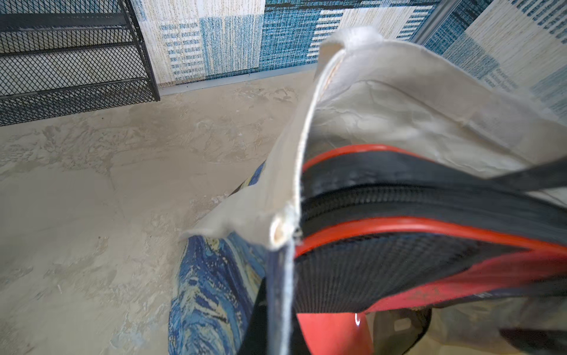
(1) What's the z-distance of pixel <151, 34> from the camera? Report lengths in metres.
Solution: 0.337m
(2) camera to pixel <177, 25> distance pls
Report lengths in metres.
Solution: 0.344m
(3) Estimate the camera's range to pixel <181, 27>. Report lengths in metres.
Solution: 0.349m
(4) depth check: pixel <98, 287> vs pixel <150, 193>, which is farther
Solution: Pixel <150, 193>
(5) what depth is pixel <183, 162> at
Report lengths in metres.
Solution: 0.339m
